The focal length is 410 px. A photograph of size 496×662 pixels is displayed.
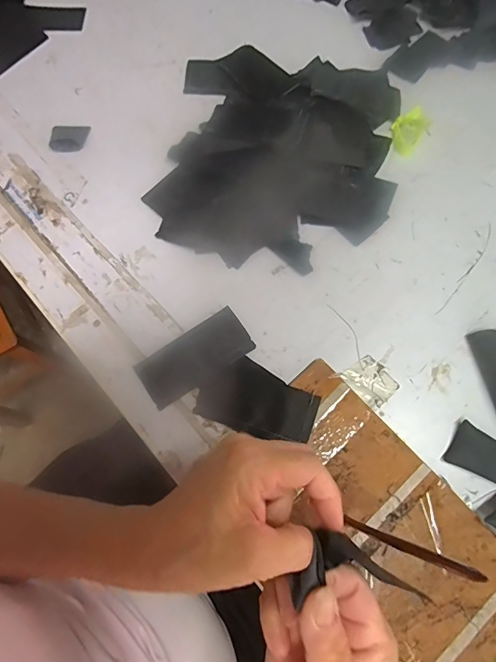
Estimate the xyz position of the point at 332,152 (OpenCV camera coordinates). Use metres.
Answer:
(0.098, -0.205, 0.473)

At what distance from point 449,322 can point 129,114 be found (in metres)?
0.457

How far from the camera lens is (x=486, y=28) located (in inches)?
21.23

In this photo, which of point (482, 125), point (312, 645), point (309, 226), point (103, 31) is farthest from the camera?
point (103, 31)

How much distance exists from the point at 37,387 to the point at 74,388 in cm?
9.9

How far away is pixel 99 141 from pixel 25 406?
938 mm

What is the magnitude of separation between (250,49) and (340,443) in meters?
0.508

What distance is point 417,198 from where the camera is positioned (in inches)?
18.57

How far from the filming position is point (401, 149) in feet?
1.610

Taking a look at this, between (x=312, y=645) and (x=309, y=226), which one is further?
(x=309, y=226)

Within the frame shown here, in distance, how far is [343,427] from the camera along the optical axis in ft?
1.274

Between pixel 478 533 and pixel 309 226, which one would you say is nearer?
pixel 478 533

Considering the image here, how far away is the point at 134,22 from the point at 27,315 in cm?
89.2

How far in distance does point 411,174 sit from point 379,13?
262 mm

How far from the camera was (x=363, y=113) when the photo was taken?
494mm

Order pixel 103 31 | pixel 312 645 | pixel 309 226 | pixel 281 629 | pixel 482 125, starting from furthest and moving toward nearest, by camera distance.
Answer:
1. pixel 103 31
2. pixel 482 125
3. pixel 309 226
4. pixel 281 629
5. pixel 312 645

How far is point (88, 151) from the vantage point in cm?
50.8

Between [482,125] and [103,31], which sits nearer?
[482,125]

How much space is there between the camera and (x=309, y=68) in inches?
20.09

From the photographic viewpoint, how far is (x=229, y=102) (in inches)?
20.17

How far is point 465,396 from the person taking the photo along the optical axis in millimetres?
406

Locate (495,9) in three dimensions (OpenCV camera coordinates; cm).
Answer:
(32.3, -42.0, 53.8)

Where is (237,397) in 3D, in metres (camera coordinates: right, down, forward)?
(-0.011, 0.066, 0.407)
